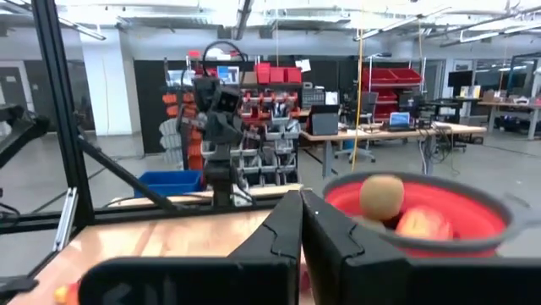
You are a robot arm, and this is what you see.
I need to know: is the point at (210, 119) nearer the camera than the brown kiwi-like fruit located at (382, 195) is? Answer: no
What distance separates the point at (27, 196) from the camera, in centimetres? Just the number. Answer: 301
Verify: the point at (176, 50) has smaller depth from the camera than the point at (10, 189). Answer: no
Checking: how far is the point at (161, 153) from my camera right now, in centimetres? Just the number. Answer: 447
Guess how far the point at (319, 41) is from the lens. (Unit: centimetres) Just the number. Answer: 520
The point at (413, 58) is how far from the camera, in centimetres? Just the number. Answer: 537
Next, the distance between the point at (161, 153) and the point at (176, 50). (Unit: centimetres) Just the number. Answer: 209
